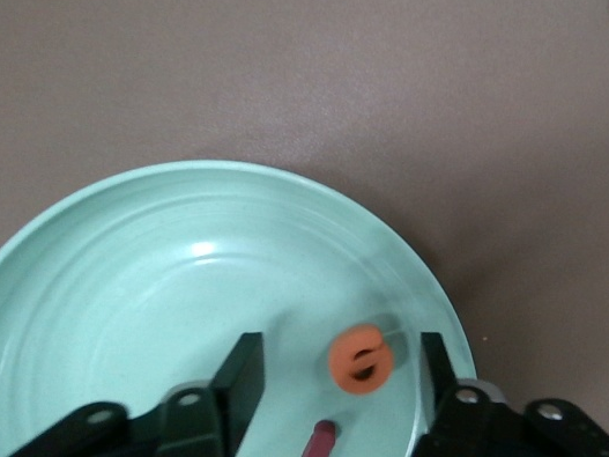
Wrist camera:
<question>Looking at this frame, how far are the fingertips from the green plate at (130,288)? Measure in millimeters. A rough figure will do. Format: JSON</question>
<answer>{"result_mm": 90}</answer>
